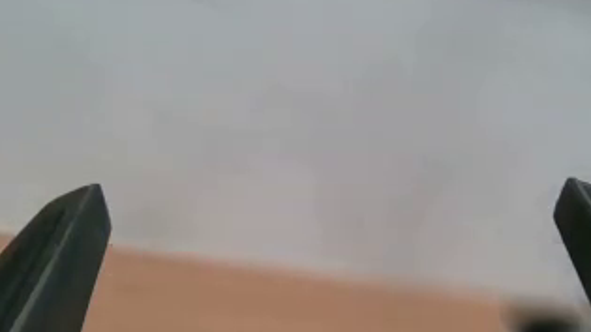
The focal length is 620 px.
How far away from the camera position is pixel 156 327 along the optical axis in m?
0.77

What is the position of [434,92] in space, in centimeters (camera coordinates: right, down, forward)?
(21.1, -11.0, 93.8)

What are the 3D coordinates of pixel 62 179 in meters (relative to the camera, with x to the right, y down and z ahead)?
(-0.342, 0.020, 0.892)

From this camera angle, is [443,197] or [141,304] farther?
[443,197]

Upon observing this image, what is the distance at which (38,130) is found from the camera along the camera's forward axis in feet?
2.91

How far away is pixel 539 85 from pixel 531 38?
0.07 metres

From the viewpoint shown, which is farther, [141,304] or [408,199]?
[408,199]

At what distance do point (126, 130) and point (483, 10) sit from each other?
55.0cm

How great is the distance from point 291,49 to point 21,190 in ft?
1.50

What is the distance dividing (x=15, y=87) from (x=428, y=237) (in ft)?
2.24

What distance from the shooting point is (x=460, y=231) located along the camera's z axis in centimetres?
102.8

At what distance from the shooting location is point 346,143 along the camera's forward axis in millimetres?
947

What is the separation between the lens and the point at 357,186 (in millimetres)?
975

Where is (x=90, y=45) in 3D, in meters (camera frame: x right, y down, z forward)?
(-0.283, -0.166, 0.858)

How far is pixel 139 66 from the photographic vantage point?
874mm

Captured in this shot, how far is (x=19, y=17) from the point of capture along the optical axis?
2.749 ft

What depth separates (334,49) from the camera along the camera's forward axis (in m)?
0.90

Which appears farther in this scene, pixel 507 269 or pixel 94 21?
pixel 507 269

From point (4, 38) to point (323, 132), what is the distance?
0.47m

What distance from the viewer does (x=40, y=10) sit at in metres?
0.84

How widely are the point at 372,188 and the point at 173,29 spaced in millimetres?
388
